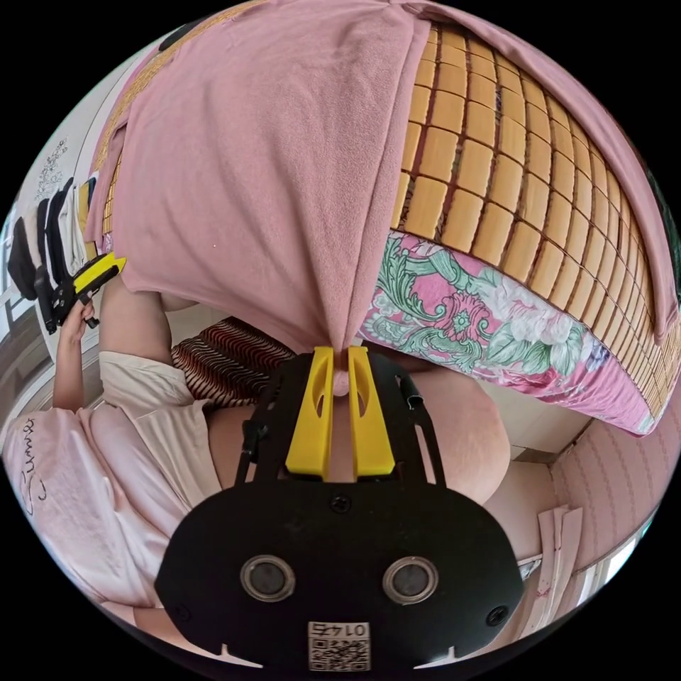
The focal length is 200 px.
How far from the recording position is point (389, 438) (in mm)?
67

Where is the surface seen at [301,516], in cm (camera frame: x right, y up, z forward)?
(-1.0, -4.4, 4.0)

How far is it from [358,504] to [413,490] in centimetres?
1.6

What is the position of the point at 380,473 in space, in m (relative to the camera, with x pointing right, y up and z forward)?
(0.013, -0.042, 0.057)

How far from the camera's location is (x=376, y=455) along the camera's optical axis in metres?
0.06

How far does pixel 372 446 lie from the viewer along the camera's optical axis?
0.06 metres

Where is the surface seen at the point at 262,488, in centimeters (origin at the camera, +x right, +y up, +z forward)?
(-2.3, -4.1, 4.6)

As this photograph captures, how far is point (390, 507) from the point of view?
42 mm

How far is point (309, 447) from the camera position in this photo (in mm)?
64

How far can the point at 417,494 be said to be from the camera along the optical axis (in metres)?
0.04

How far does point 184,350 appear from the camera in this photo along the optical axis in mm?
336

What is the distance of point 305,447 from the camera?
6.4 centimetres

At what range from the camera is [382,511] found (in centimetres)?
4.1
